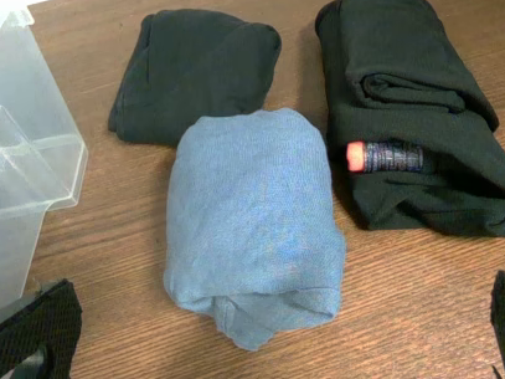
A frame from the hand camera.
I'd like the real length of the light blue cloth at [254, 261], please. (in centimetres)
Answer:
12.7 centimetres
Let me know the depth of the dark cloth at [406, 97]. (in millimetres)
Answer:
258 millimetres
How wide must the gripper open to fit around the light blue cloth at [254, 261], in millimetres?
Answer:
90 millimetres
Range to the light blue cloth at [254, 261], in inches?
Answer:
7.2 inches
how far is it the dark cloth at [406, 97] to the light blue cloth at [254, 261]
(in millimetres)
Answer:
148 millimetres
